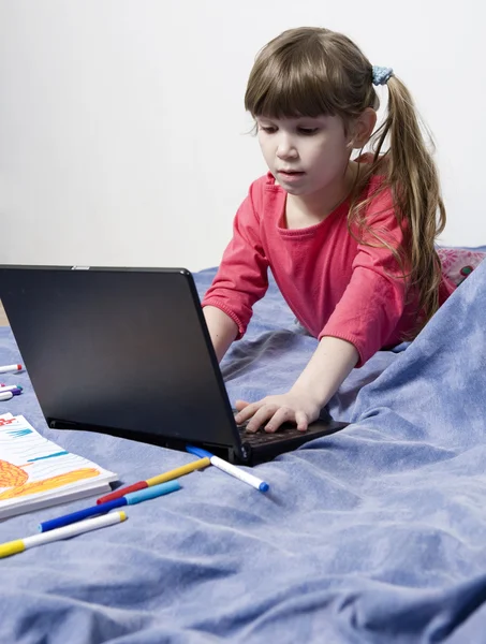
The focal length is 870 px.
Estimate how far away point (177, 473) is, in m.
0.89
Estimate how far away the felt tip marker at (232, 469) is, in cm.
87.5
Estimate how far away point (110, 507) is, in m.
0.82
